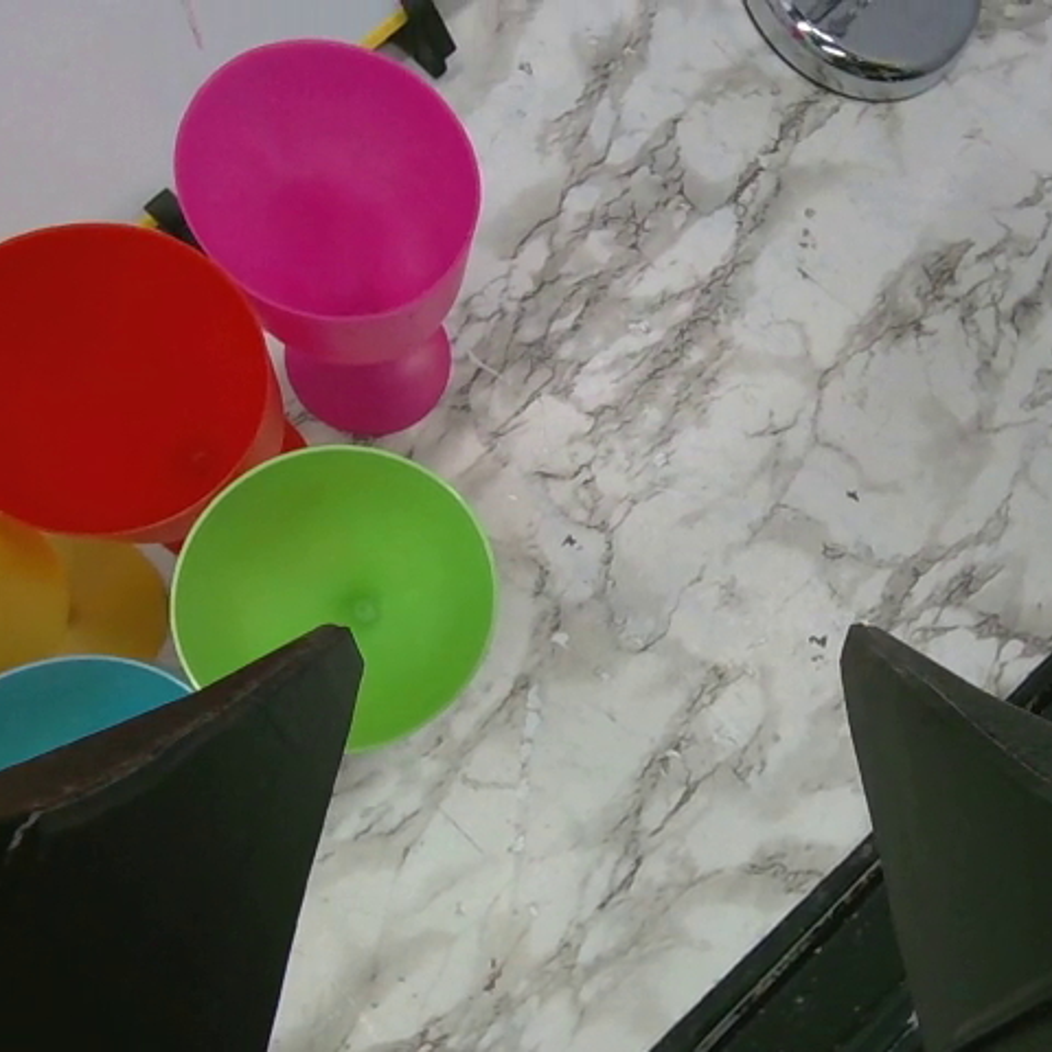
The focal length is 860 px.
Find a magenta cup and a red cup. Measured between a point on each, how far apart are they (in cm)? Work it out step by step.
Magenta cup: at (327, 174), depth: about 29.2 cm
Red cup: at (101, 378), depth: about 26.5 cm
Difference in the image plane: about 9.6 cm
Depth difference = 29.2 - 26.5 = 2.7 cm
Straight-line distance = sqrt(difference in the image plane^2 + depth difference^2) = sqrt(9.6^2 + 2.7^2) = 10.0 cm
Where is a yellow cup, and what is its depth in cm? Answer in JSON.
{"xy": [1, 601], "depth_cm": 21.4}
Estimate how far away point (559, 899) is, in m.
0.394
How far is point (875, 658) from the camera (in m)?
0.131
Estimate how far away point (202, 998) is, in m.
0.096
